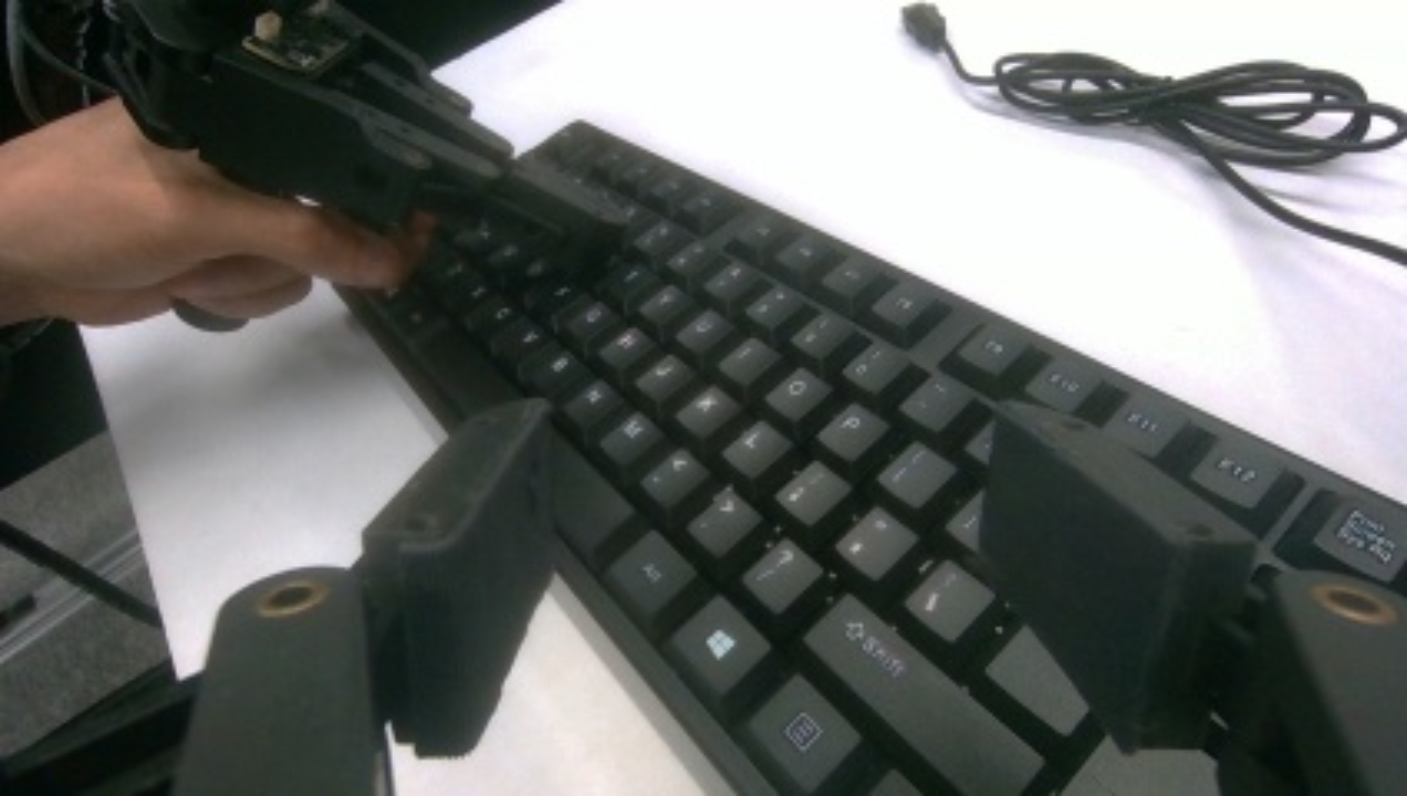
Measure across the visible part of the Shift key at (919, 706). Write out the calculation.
True span ≈ 1.5 cm
Edges: (893, 738), (945, 677)
Apparent span = sqrt((945 - 893)^2 + (738 - 677)^2) = 80 px
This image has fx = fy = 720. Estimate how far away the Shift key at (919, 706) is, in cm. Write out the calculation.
Distance = focal length * true span / apparent span = 720 * 1.5 / 80 = 13.5 cm
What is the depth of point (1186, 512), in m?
0.068
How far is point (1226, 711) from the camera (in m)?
0.066
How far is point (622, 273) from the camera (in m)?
0.235
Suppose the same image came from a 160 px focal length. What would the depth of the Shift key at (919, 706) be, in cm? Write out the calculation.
Distance = focal length * true span / apparent span = 160 * 1.5 / 80 = 3.0 cm
